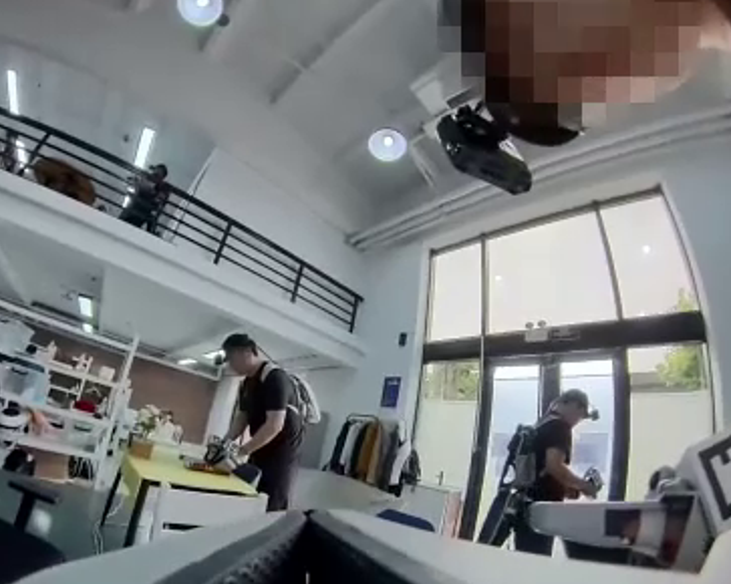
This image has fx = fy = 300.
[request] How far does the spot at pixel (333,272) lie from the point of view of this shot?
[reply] approximately 535.9 centimetres
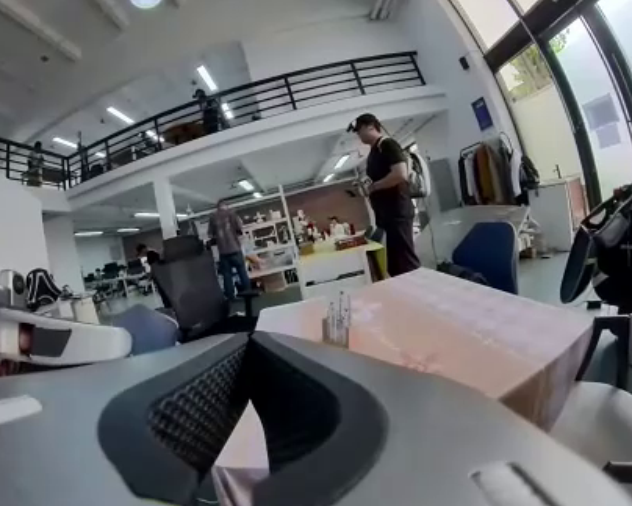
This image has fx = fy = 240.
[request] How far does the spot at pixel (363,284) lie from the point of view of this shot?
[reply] approximately 125.4 centimetres
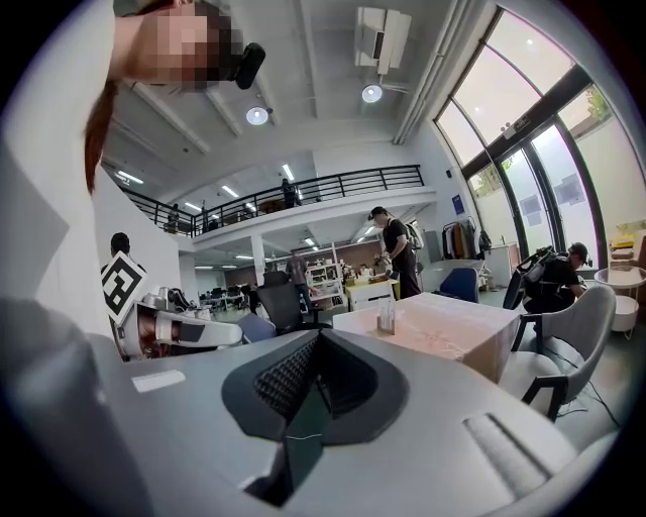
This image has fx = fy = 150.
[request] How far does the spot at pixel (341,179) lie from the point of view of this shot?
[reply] approximately 421.9 centimetres
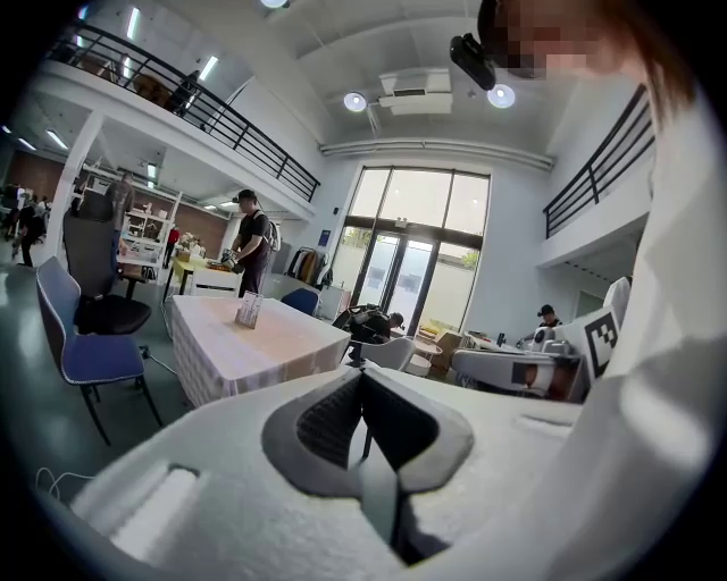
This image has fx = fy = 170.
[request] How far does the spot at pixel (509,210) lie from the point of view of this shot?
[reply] approximately 286.8 centimetres
